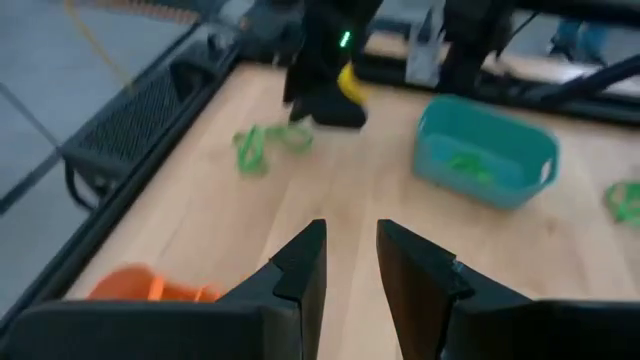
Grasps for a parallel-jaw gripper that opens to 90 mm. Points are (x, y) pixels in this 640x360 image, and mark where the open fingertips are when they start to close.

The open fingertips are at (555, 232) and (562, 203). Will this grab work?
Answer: No

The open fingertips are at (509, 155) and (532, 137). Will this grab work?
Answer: Yes

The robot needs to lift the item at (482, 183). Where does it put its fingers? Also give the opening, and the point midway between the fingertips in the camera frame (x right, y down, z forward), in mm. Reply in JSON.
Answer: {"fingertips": [[517, 186], [545, 206]], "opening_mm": 34, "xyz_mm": [233, 15, 358]}

